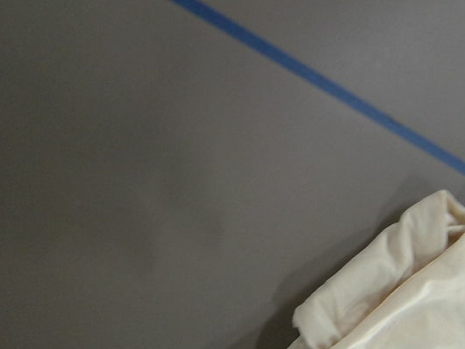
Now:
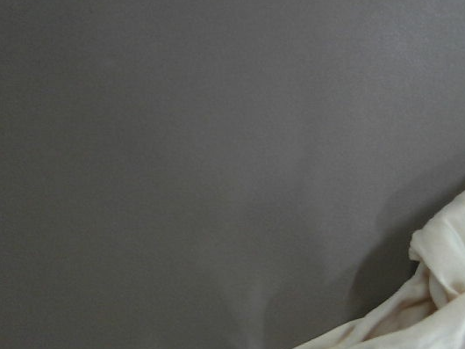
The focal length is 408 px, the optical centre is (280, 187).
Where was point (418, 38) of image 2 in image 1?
[303, 168]
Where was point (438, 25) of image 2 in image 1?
[317, 158]
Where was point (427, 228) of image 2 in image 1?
[303, 305]
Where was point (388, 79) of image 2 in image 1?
[281, 198]
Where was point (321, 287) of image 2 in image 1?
[232, 347]
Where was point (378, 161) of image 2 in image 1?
[274, 255]
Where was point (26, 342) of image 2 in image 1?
out of view
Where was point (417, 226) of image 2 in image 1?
[302, 299]
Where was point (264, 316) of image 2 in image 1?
out of view
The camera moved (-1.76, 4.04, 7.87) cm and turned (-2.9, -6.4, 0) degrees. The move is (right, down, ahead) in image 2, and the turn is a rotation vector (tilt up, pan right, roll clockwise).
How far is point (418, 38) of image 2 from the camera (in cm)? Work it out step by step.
Same point in image 1: (303, 168)
Lens distortion: small
Corrected for the turn = (303, 168) rotated by (2.9, 6.4, 0) degrees = (349, 147)
Shift in y = 147 - 38 = 109 px
Pixels from centre = 147 - 187 = -40 px
Depth = (focal length × move down - pixels from centre × move ahead) / shift = (408 × 4.04 - (-40) × 7.87) / 109 = (1648.32 - (-314.8)) / 109 = 1963.12 / 109 = 18.0 cm
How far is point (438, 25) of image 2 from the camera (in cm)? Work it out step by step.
Same point in image 1: (317, 158)
Lens distortion: small
Corrected for the turn = (317, 158) rotated by (2.9, 6.4, 0) degrees = (364, 136)
Shift in y = 136 - 25 = 111 px
Pixels from centre = 136 - 187 = -51 px
Depth = (focal length × move down - pixels from centre × move ahead) / shift = (408 × 4.04 - (-51) × 7.87) / 111 = (1648.32 - (-401.37)) / 111 = 2049.69 / 111 = 18.5 cm
